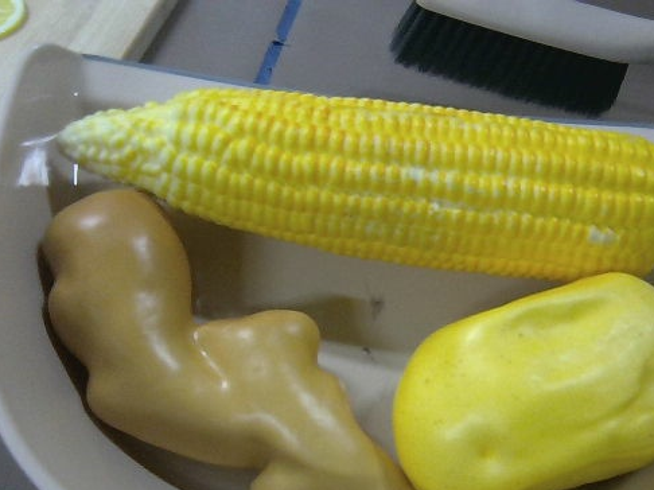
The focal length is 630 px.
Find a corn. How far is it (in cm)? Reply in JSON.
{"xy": [365, 178], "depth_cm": 17.1}
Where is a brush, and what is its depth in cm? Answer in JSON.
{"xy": [577, 39], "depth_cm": 37.3}
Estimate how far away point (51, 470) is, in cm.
13.3
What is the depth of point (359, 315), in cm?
21.2
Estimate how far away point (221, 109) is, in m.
0.171
